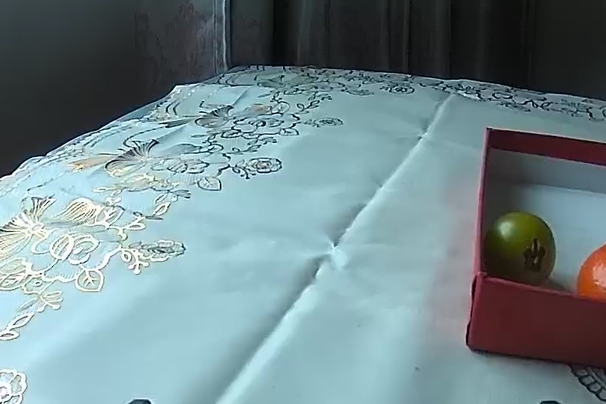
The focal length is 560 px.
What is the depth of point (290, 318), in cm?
23.9
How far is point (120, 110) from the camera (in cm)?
79.3
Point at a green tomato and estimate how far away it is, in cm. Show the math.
Pixel: (519, 244)
Endpoints: (484, 238), (555, 254)
Size in pixels = sqrt((555 - 484)**2 + (254 - 238)**2) = 73 px
Real size ~ 3.3 cm
Distance from the camera = focal length * real size / size in pixels = 560 * 3.3 / 73 = 25.3 cm
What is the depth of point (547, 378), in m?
0.207
